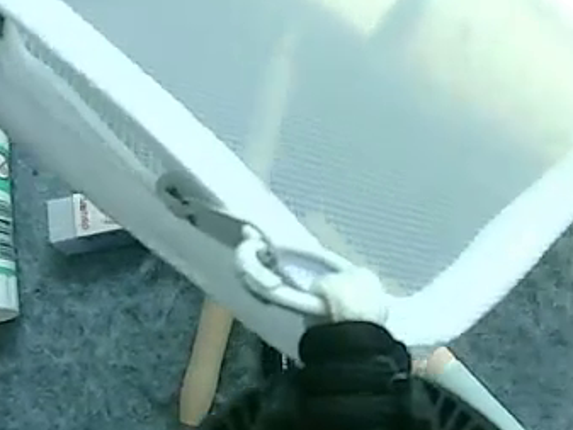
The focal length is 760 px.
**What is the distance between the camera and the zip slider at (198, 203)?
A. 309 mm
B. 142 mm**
B

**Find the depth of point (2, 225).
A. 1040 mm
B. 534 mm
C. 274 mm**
C

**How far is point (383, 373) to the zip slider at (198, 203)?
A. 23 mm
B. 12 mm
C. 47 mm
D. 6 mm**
C

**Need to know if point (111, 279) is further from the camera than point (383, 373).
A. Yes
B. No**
A

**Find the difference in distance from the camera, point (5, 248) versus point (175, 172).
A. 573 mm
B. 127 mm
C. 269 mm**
B

